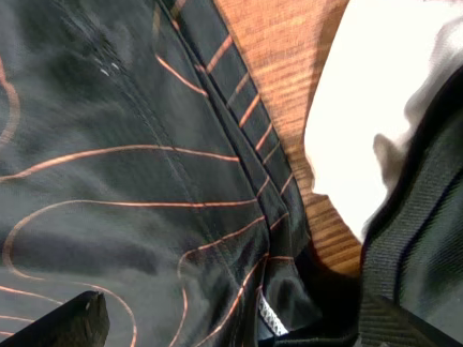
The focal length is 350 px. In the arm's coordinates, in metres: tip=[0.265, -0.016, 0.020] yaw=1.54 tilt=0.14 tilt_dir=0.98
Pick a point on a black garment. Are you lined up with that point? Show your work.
Black garment: pixel (94, 178)
Where the gripper would land: (223, 238)
Error right in the image ≈ -0.039 m
Error up in the image ≈ 0.026 m
Image right, in the arm's axes = (cos(yaw), sin(yaw)) = (cos(1.54), sin(1.54)) = (0.031, 1.000)
Image up, in the arm's axes = (-sin(yaw), cos(yaw)) = (-1.000, 0.031)
Move = error right * image right + error up * image up = -0.039 * (0.031, 1.000) + 0.026 * (-1.000, 0.031) = (-0.027, -0.038) m
Goal = tip + move = (0.265, -0.016) + (-0.027, -0.038) = (0.238, -0.054) m
Distance to move = sqrt((-0.027)^2 + (-0.038)^2) = 0.047 m
Lined up (within 0.02 m)? 0.047 >= 0.02, so no
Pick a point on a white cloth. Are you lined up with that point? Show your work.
White cloth: pixel (412, 36)
Where the gripper would land: (223, 238)
Error right in the image ≈ 0.048 m
Error up in the image ≈ 0.067 m
Image right, in the arm's axes = (cos(yaw), sin(yaw)) = (cos(1.54), sin(1.54)) = (0.031, 1.000)
Image up, in the arm's axes = (-sin(yaw), cos(yaw)) = (-1.000, 0.031)
Move = error right * image right + error up * image up = 0.048 * (0.031, 1.000) + 0.067 * (-1.000, 0.031) = (-0.066, 0.050) m
Goal = tip + move = (0.265, -0.016) + (-0.066, 0.050) = (0.199, 0.034) m
Distance to move = sqrt((-0.066)^2 + 0.050^2) = 0.083 m
Lined up (within 0.02 m)? 0.083 >= 0.02, so no
